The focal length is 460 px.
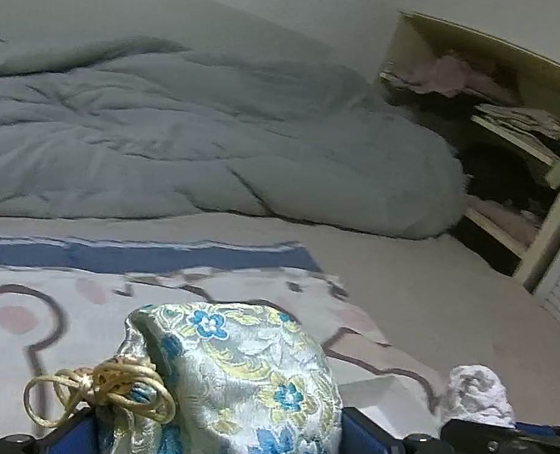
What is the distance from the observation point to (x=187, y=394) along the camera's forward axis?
0.12 meters

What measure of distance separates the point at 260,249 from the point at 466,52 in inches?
48.38

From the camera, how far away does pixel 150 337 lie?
0.431 feet

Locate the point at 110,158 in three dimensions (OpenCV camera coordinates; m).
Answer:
(-0.275, -0.121, 0.714)

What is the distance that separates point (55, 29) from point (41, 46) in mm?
149

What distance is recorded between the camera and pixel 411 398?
1.555 ft

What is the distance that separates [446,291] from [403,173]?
358 millimetres

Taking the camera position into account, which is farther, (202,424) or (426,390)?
(426,390)

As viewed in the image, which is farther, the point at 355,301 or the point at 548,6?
the point at 548,6

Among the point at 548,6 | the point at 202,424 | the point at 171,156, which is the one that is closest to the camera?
the point at 202,424

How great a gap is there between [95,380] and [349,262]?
777mm

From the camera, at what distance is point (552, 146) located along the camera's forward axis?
111.2cm

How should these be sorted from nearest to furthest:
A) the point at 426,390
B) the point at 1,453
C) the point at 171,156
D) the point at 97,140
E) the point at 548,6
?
the point at 1,453, the point at 426,390, the point at 97,140, the point at 171,156, the point at 548,6

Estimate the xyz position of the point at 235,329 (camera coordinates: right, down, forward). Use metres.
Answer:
(-0.013, 0.031, 0.134)

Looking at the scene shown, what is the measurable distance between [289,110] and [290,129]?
0.272ft

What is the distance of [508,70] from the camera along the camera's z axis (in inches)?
57.03

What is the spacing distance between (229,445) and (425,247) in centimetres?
110.1

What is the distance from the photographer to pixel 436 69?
142.1 centimetres

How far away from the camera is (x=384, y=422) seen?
488mm

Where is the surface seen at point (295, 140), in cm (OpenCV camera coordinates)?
(4.0, -20.6, 106.5)

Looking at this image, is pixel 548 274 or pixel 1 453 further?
pixel 548 274

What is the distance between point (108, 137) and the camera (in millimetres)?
740

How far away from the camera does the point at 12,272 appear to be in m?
0.46
